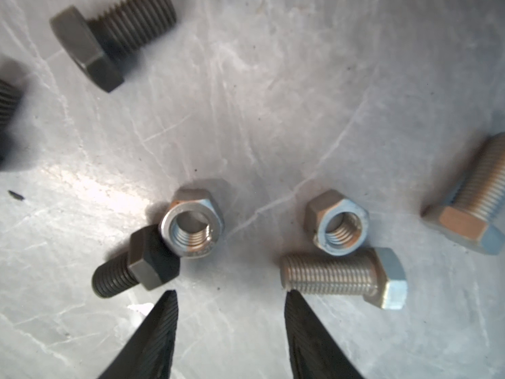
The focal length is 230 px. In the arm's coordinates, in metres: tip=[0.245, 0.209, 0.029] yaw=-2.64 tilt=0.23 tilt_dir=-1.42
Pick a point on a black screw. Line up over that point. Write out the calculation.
Black screw: pixel (151, 10)
Going straight down, the gripper lands at: (225, 272)
Offset right in the image ≈ -0.023 m
Offset up in the image ≈ 0.101 m
Image right, in the arm's axes = (cos(yaw), sin(yaw)) = (cos(-2.64), sin(-2.64)) = (-0.877, -0.481)
Image up, in the arm's axes = (-sin(yaw), cos(yaw)) = (0.481, -0.877)
Move = offset right × image right + offset up × image up = -0.023 × (-0.877, -0.481) + 0.101 × (0.481, -0.877) = (0.069, -0.078) m
New position = tip + move = (0.245, 0.209) + (0.069, -0.078) = (0.314, 0.131) m
Length of the move = √(0.069² + (-0.078)²) = 0.104 m
Lined up before the move (within 0.02 m)? 0.104 ≥ 0.02, so no
